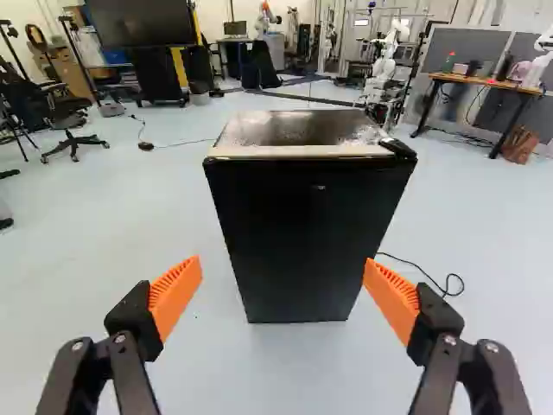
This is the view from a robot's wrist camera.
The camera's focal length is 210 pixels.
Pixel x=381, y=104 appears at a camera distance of 8.4 feet.
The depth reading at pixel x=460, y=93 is 8.5 feet.
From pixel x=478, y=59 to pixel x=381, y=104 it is 3.5 feet.
